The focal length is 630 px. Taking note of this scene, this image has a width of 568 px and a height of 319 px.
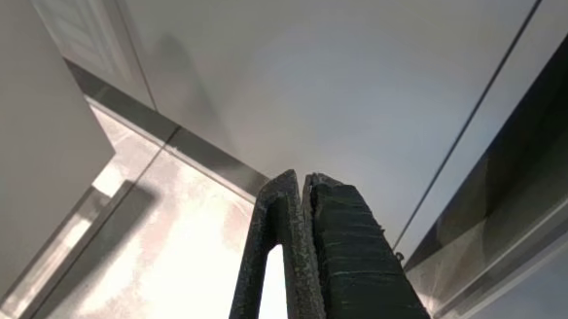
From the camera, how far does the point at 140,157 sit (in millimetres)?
850

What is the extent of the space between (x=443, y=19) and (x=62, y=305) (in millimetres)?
619

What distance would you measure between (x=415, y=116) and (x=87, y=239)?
0.525 m

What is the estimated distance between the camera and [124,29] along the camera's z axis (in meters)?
0.616

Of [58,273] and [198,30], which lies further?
[58,273]

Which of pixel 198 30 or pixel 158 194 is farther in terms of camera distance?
pixel 158 194

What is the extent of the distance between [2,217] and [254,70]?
292mm

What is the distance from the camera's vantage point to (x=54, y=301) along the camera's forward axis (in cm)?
77.6

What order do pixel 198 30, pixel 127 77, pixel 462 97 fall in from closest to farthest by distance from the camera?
pixel 462 97 < pixel 198 30 < pixel 127 77

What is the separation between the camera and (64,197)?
0.700 metres

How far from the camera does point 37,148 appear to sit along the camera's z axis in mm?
601

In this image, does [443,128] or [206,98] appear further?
[206,98]

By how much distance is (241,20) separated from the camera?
1.564ft

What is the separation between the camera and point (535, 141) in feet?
1.288

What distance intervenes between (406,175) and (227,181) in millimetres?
371

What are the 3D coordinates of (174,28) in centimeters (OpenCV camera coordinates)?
(-9.6, -11.2, 55.1)

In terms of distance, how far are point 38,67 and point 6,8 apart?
0.082 m

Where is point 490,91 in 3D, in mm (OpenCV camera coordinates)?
(118, -38, 369)

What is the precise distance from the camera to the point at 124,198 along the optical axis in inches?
32.56

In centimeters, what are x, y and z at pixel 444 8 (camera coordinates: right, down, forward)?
(8.4, -7.9, 34.2)

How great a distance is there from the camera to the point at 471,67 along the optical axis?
1.196ft

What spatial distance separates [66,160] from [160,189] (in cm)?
18.7

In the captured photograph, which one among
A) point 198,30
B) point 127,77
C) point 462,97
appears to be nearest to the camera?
point 462,97
